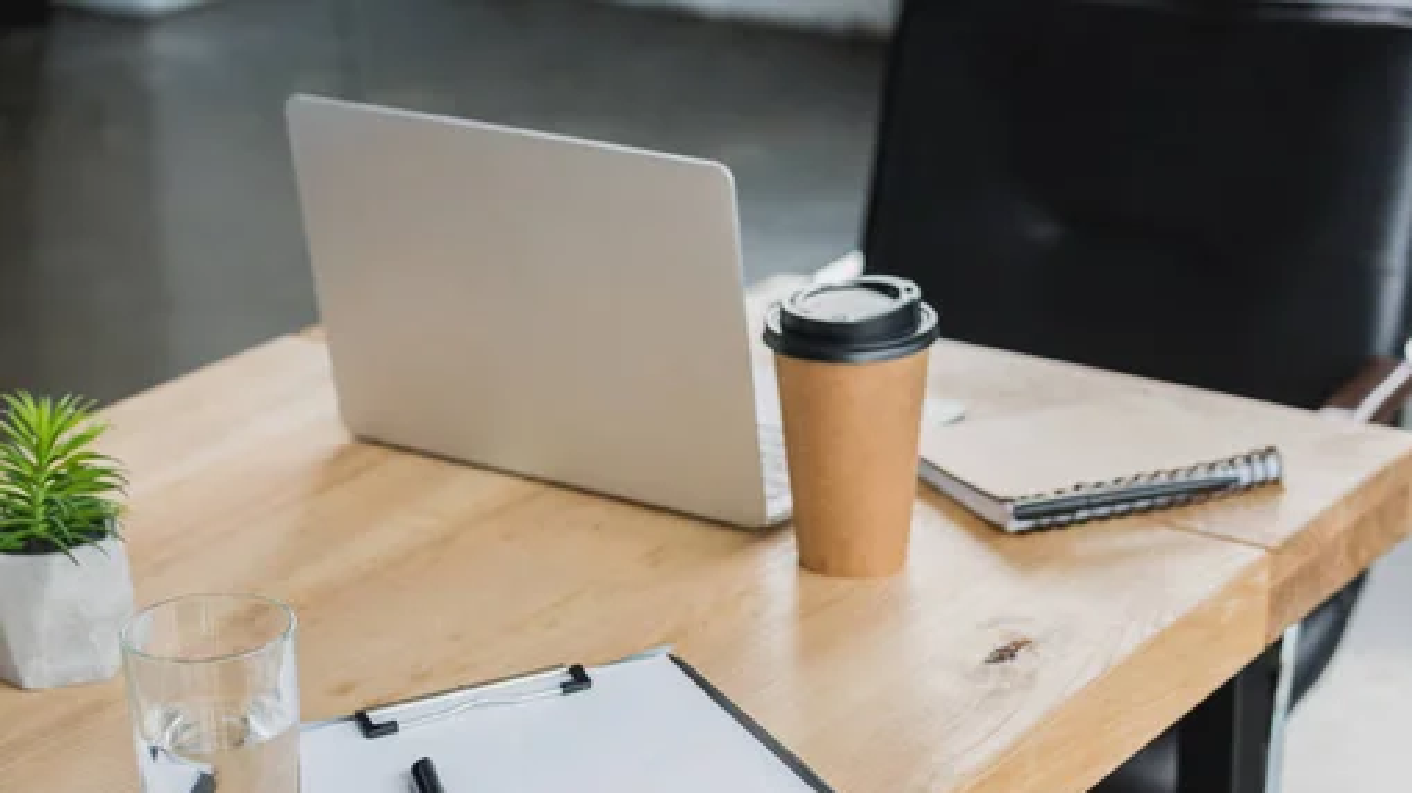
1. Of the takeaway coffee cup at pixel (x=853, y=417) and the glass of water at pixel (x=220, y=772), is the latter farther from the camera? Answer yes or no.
No.
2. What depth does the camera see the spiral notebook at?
About 205 centimetres.
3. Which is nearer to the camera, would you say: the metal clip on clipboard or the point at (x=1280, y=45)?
The metal clip on clipboard.
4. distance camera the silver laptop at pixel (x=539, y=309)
About 201 centimetres.
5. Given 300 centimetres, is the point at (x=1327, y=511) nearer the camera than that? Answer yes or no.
Yes.
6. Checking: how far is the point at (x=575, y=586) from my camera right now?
About 195 centimetres.
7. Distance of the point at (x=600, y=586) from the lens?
About 195 centimetres.
